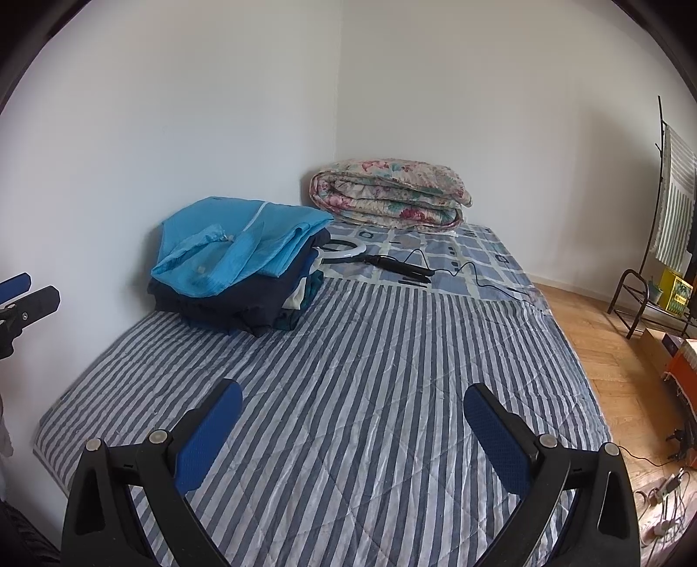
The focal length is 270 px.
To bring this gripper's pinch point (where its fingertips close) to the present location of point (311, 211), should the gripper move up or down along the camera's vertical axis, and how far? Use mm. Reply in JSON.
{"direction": "up", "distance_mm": 232}

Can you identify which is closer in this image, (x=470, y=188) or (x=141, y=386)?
(x=141, y=386)

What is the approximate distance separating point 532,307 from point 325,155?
1354 millimetres

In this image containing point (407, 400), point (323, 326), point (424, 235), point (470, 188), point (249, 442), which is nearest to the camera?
point (249, 442)

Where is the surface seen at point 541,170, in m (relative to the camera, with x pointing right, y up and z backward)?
(1.249, 0.855, -1.262)

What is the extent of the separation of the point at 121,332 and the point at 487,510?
2.488 feet

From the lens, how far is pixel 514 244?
5.120 feet

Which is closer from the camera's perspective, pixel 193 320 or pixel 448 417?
pixel 448 417

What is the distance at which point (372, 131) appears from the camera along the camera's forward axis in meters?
1.44

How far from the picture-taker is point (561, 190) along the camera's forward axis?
1273 millimetres

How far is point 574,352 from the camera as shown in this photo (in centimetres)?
48.2

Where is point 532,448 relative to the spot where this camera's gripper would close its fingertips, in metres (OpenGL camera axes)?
(0.058, -0.011, 0.067)

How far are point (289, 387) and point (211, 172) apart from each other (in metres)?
0.66

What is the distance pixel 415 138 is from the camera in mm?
1403

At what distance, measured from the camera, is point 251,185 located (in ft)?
2.83

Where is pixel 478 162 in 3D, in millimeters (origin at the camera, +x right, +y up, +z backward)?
(803, 871, -1374)

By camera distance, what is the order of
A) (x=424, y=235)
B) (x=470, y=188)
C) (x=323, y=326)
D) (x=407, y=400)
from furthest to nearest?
(x=470, y=188)
(x=424, y=235)
(x=323, y=326)
(x=407, y=400)

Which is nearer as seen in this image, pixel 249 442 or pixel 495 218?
pixel 249 442

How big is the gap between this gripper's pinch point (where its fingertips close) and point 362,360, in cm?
33.6

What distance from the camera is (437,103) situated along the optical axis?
125.0 centimetres

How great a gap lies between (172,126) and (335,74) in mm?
1291

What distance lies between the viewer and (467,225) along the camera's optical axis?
151.8 cm

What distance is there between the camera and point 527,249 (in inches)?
61.00

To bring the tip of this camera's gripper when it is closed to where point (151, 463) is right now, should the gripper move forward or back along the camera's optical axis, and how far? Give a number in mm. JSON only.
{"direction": "back", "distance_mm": 77}

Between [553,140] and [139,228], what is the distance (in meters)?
2.13

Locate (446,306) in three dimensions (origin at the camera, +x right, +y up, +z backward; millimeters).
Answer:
(236, -10, -625)

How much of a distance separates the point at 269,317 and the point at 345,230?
2.791 ft
